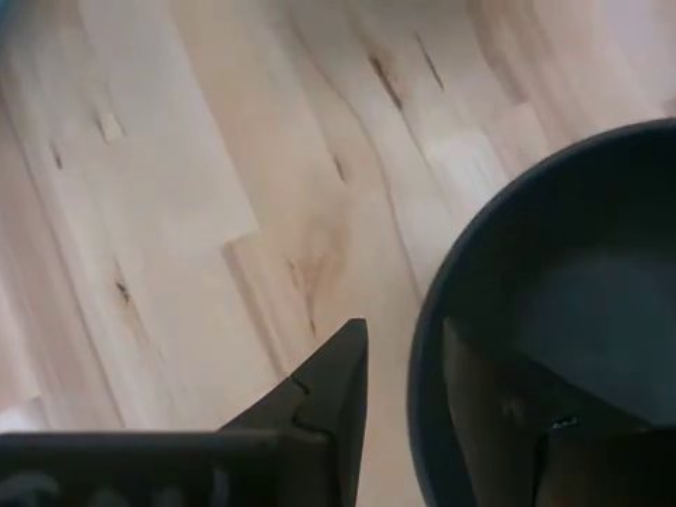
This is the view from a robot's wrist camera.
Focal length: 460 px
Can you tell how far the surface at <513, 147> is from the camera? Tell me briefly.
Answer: Depth: 19.6 centimetres.
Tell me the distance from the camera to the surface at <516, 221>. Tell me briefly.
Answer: 13.8 centimetres or so.
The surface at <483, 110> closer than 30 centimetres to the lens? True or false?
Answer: true
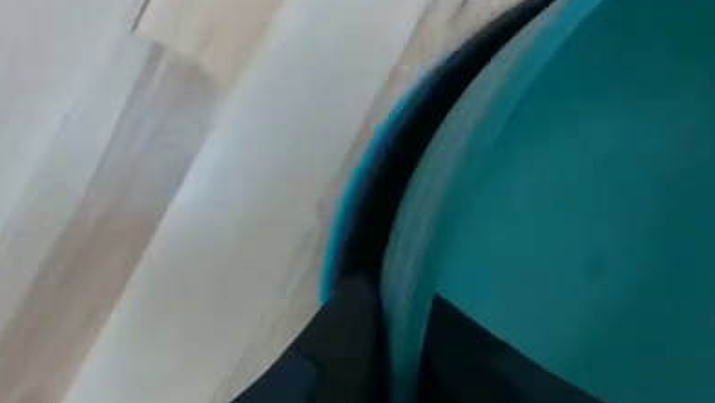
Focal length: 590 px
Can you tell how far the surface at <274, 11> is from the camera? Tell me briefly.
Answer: Depth: 19.8 centimetres.
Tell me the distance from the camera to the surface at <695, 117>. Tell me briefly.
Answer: 13.4 centimetres or so.
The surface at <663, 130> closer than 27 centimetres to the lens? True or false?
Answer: true
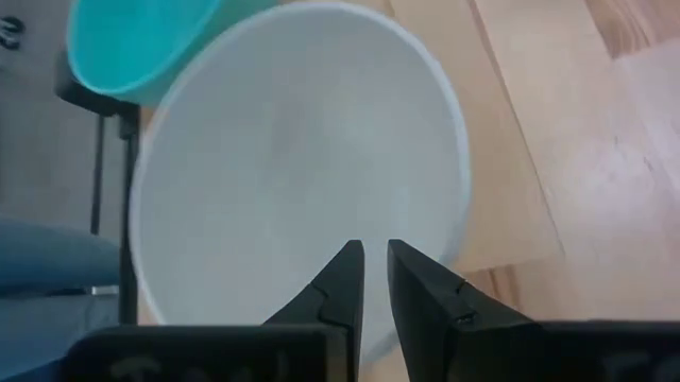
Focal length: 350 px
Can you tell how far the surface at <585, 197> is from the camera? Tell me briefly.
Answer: Depth: 15.0 centimetres.
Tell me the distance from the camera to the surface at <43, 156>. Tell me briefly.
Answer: 202.2 centimetres or so.
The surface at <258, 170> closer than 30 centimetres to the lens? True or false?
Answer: true
